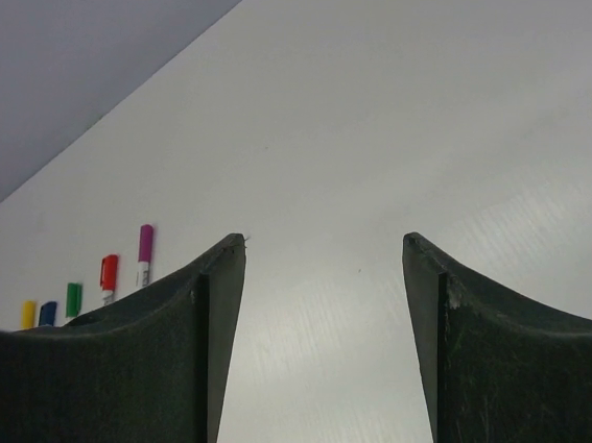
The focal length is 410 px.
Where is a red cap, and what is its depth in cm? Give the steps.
Pixel: (109, 263)
Endpoints: (107, 289), (110, 254)
Apparent span = sqrt((110 - 107)^2 + (289 - 254)^2) = 35 px
Physical span: about 3.7 cm
Depth = focal length * physical span / apparent span = 410 * 3.7 / 35 = 43.3 cm
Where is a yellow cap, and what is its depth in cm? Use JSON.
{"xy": [28, 306], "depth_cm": 50.1}
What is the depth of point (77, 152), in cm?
60.2
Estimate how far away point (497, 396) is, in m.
0.067
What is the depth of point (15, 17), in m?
0.494
